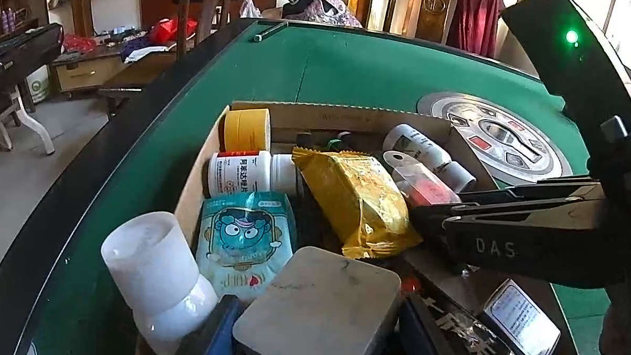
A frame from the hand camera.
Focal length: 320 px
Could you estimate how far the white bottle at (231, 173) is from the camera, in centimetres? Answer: Estimated at 19.5 centimetres.
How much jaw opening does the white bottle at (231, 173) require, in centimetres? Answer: That'd be about 2.6 centimetres.
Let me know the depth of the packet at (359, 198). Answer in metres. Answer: 0.176 metres.
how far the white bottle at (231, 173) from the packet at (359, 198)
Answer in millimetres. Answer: My estimate is 81 millimetres.
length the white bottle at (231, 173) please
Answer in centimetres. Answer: That's around 5.7 centimetres.
